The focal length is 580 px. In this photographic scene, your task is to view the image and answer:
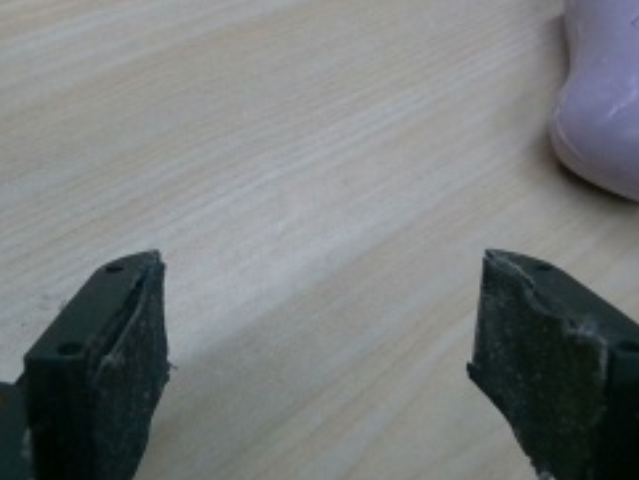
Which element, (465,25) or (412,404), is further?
(465,25)

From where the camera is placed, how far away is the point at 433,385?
0.139 m

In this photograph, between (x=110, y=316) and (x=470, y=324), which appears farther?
(x=470, y=324)

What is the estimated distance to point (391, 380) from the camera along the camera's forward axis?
136 millimetres

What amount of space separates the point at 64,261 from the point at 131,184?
2.6cm

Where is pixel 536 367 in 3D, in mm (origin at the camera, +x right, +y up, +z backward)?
(30, -18, -83)

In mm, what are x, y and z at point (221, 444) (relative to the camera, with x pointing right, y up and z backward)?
(-21, -43, -119)

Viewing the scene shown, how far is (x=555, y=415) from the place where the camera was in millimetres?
78

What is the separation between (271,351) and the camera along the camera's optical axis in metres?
0.132

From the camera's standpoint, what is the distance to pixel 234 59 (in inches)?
6.64

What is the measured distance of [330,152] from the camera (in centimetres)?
16.3

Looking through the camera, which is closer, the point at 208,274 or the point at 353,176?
the point at 208,274

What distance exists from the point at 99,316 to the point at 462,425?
3.76 inches

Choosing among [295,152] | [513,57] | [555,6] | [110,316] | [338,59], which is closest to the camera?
[110,316]

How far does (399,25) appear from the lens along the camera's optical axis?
0.643ft

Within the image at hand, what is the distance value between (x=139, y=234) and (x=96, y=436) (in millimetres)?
77

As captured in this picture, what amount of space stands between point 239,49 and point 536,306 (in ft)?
0.405

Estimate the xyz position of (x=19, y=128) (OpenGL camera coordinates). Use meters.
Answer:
(-0.075, 0.028, -0.139)

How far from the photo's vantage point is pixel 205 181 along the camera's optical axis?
0.147m

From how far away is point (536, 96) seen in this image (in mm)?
198

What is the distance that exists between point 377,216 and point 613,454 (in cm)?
9.5

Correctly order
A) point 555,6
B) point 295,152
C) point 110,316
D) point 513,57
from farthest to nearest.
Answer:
point 555,6 → point 513,57 → point 295,152 → point 110,316

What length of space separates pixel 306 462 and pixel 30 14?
141mm
